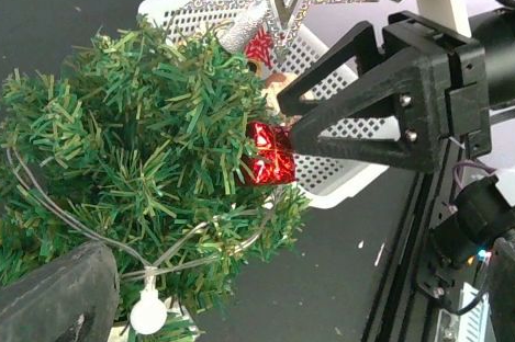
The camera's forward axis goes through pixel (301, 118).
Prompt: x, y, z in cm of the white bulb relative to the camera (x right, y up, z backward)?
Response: (-6.7, -8.6, -18.7)

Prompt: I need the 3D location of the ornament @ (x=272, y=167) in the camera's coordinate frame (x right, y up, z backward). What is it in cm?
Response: (-1.6, -2.6, -23.1)

